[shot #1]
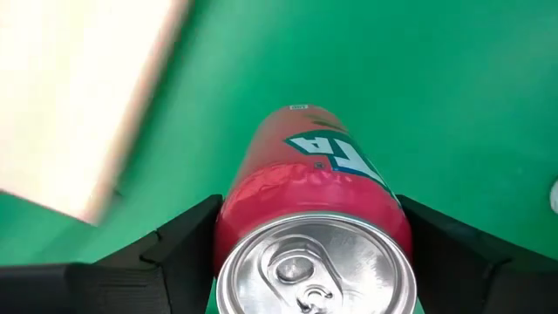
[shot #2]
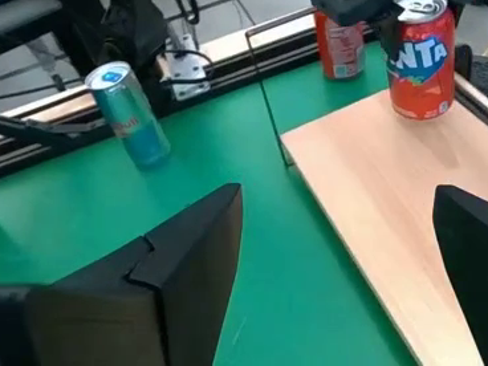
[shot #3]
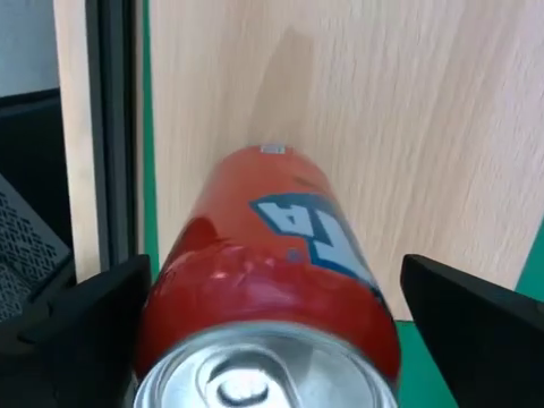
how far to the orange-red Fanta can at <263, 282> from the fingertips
41 mm

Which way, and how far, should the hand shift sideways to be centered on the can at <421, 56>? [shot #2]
right: 98 mm

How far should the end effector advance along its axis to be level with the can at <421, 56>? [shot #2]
297 mm

